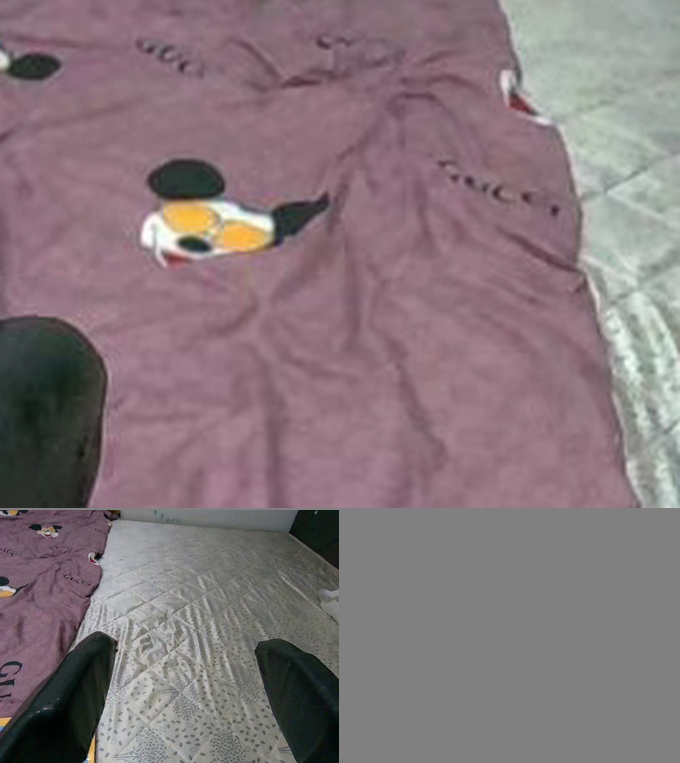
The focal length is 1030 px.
Prompt: The spot at pixel (565,383) further away than the spot at pixel (139,144)? Yes or no?
Response: no

Prompt: The spot at pixel (41,409) further away than the spot at pixel (238,222)? Yes or no?
Response: no

Prompt: The spot at pixel (117,225) further away than the spot at pixel (316,433)? Yes or no?
Response: yes

Prompt: What's the camera's distance to the spot at pixel (444,157)? Answer in centimetres.
Response: 81.4cm or so.

Prompt: Please determine how far apart the spot at pixel (238,222) and the spot at pixel (444,157) are. Answer in centimetres.
Response: Approximately 18.8cm.

